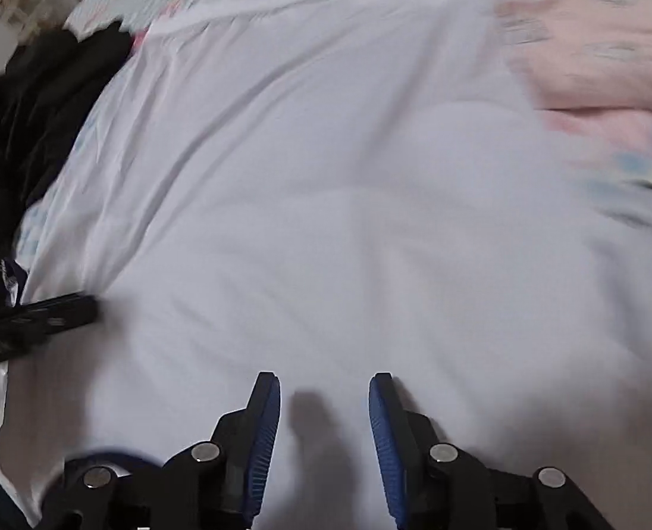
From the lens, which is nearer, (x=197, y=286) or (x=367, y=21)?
(x=197, y=286)

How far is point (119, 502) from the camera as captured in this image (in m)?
0.060

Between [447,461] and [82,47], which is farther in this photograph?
[82,47]

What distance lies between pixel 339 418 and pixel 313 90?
196 mm

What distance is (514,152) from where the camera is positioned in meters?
0.146

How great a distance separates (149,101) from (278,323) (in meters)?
0.279

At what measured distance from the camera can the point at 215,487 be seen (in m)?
0.069

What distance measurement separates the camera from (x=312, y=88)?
22.1 cm

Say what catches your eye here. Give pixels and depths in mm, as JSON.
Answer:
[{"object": "navy collar", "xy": [109, 460], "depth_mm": 151}]

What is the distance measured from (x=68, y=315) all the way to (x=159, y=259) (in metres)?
0.075

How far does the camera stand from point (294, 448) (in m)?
0.127

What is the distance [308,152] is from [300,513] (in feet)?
0.574

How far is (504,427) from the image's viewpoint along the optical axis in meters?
0.104

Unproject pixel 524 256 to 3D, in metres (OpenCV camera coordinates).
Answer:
(0.077, -0.004, 0.127)

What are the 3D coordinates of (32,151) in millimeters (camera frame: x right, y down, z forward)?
(-398, -164, 362)

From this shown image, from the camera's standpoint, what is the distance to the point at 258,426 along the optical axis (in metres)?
0.089

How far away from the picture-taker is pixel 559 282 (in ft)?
0.386

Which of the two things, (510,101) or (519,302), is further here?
(510,101)
